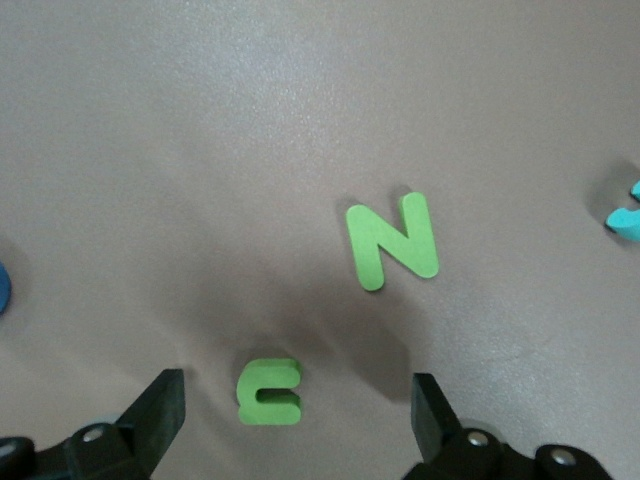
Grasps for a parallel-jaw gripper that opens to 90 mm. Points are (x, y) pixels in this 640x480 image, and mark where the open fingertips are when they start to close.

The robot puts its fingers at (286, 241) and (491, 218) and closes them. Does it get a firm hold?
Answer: Yes

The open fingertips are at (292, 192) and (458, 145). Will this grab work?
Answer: No

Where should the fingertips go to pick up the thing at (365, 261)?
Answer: [[322, 257], [458, 224]]

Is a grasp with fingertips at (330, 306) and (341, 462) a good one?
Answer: No

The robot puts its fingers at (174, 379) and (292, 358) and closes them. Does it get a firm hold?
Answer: No

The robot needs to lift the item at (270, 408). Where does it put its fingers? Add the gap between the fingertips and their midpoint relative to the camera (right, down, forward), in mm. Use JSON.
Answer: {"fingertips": [[211, 388], [330, 389]], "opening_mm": 46, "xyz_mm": [-20, 56, 151]}

